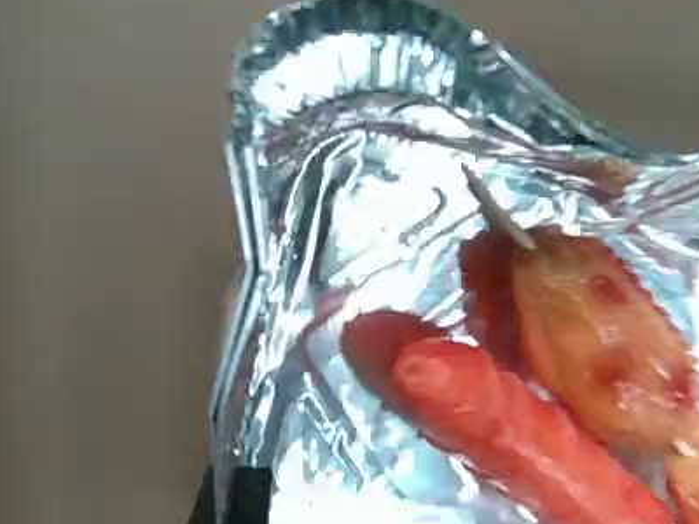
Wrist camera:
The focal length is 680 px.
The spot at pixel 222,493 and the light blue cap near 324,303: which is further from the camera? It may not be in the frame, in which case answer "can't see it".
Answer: can't see it
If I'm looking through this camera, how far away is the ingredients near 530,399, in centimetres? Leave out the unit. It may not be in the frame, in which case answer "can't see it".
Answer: 16.5
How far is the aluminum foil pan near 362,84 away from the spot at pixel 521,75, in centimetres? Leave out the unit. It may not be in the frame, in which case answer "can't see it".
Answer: 4.1
